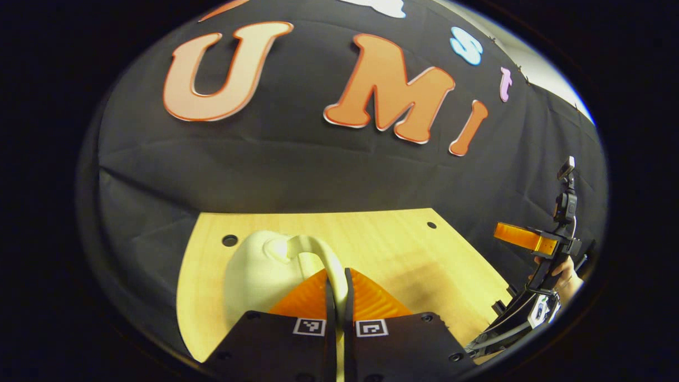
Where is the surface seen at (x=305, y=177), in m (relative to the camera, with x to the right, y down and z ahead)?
(-0.102, -0.047, 0.524)

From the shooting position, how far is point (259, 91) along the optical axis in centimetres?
30.5

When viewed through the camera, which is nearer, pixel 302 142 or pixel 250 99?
pixel 250 99

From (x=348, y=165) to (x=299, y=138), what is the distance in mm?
179

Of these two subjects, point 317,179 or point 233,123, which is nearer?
point 233,123

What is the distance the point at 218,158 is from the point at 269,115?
196 mm

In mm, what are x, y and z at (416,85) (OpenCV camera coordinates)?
(205, -326, 368)

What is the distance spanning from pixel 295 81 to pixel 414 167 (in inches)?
19.02

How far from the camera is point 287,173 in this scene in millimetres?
499

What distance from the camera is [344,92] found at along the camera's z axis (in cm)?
35.9

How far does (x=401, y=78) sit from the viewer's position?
0.349 meters

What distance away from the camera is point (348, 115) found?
1.328 feet

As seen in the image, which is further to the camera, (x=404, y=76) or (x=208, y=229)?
(x=208, y=229)

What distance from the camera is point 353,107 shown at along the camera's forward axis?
1.277 ft

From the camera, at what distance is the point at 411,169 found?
0.586 metres

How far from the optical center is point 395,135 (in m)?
0.482

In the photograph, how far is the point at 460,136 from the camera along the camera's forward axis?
0.488m

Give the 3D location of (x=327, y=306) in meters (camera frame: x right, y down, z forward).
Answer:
(-0.007, 0.072, 0.079)

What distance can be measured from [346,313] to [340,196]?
0.561 metres

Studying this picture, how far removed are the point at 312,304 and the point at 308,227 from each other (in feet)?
1.935

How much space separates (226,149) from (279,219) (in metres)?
0.368
